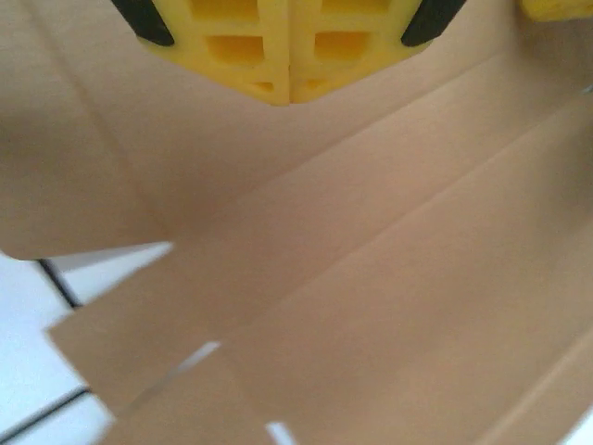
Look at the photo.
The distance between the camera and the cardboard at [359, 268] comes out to 187 millimetres.
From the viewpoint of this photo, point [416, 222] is 198 millimetres away.
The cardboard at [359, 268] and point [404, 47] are 135 millimetres apart.
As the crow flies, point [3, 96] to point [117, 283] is 75 millimetres.
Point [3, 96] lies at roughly 121 millimetres from the camera.
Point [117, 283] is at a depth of 143 millimetres.
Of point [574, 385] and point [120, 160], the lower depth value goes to point [120, 160].
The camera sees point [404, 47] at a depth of 65 millimetres.
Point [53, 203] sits 130 millimetres from the camera.
